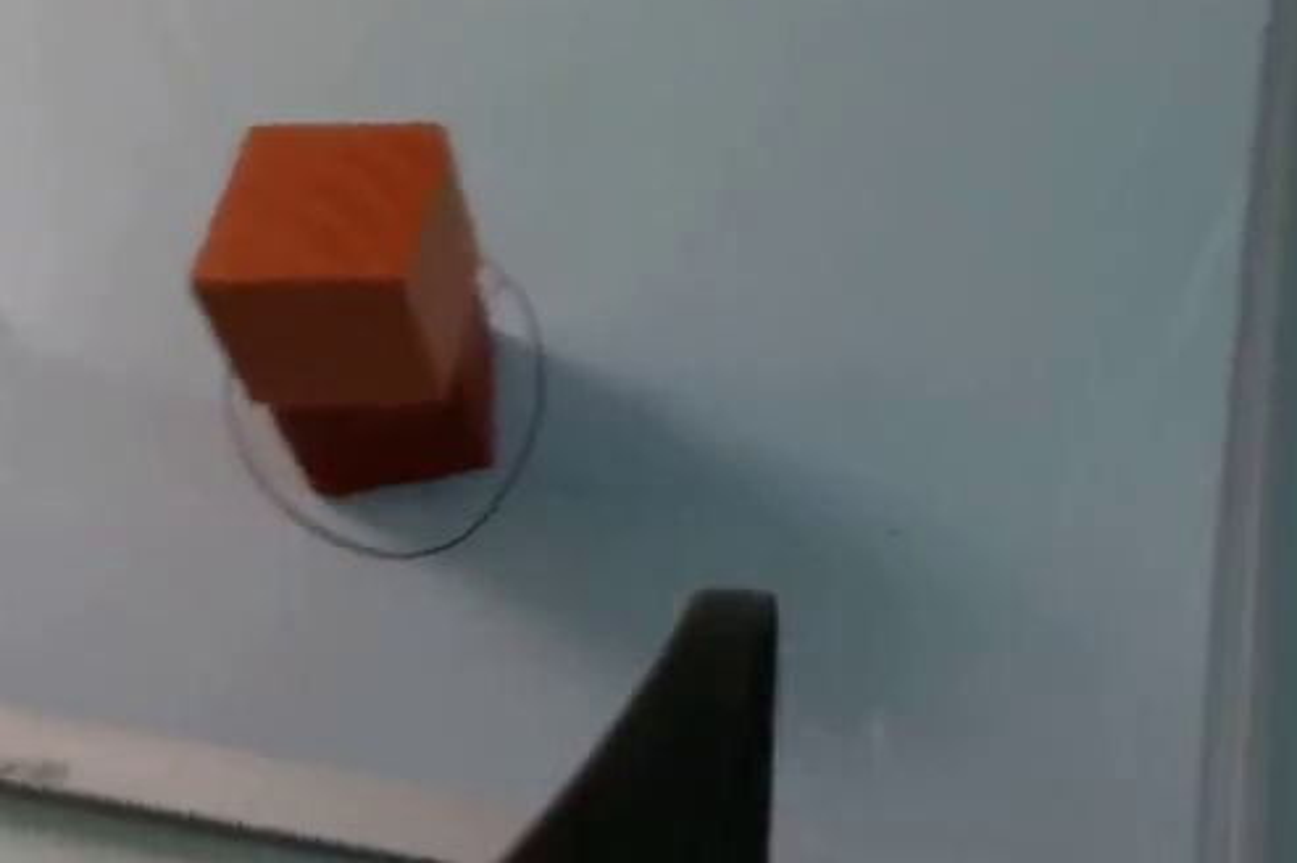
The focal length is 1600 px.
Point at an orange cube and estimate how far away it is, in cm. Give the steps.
Pixel: (338, 261)
Endpoints: (193, 265), (477, 265)
Apparent size = 477 - 193 = 284 px
Real size ≈ 7.0 cm
Distance from the camera = focal length × real size / apparent size = 1600 × 7.0 / 284 = 39.4 cm
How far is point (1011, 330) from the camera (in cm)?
47.6
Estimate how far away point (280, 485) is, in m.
0.45
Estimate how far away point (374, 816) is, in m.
0.39
